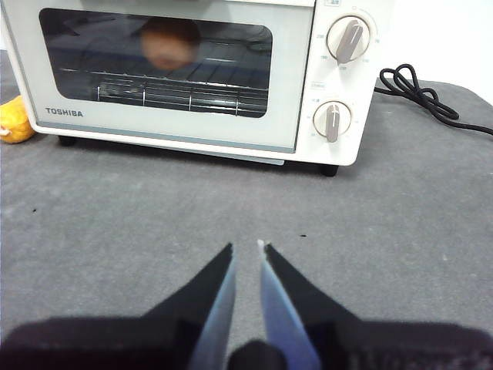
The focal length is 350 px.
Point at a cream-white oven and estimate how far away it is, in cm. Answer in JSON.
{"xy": [254, 80], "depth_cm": 33.8}
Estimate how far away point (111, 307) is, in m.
0.243
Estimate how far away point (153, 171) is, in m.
0.388
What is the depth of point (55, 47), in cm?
34.1
